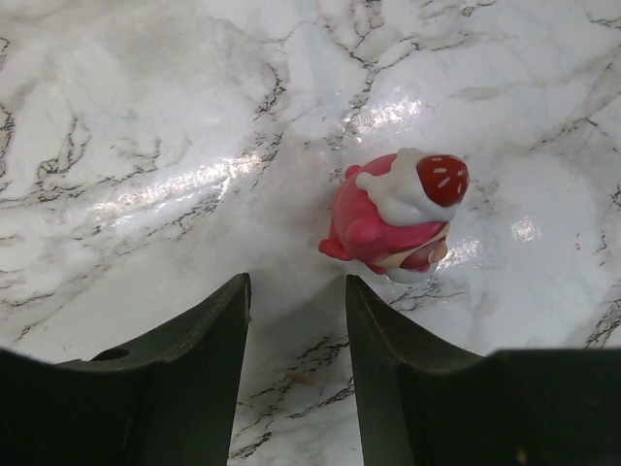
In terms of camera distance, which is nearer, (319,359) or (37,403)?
(37,403)

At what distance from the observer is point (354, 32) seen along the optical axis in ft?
0.480

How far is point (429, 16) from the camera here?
14.7 cm

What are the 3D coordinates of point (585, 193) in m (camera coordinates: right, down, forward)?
(0.114, -0.018, 0.158)

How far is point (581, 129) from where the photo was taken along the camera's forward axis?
155mm

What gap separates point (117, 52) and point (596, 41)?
188 millimetres

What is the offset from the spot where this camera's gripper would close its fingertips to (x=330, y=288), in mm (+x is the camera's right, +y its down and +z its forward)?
(13, 2, 7)

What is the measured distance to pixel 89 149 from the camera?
0.145 m

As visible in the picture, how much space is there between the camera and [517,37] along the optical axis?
0.491 ft

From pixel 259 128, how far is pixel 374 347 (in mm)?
97

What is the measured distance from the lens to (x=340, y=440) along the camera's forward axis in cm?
16.3

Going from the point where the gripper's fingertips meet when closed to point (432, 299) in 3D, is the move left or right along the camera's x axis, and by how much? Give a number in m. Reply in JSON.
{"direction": "right", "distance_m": 0.056}

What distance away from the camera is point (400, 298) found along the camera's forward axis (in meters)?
0.158

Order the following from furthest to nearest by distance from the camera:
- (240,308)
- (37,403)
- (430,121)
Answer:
(430,121) > (240,308) > (37,403)

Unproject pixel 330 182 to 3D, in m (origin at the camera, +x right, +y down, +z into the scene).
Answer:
(0.007, -0.022, 0.152)

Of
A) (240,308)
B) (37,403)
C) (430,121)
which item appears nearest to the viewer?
(37,403)

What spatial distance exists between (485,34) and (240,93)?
100 mm

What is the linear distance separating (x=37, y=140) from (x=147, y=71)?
0.050 m

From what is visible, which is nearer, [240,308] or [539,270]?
[240,308]

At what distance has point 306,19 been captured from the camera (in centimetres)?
14.5

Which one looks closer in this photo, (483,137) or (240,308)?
(240,308)

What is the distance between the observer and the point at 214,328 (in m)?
0.098

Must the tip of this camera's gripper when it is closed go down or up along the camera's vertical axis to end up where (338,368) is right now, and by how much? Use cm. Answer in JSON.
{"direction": "down", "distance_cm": 3.6}

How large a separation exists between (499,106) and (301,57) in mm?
82

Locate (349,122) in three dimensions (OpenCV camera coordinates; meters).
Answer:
(0.014, -0.045, 0.150)

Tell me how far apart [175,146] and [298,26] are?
6.6cm

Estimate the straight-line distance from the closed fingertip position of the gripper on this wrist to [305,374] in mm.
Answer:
40
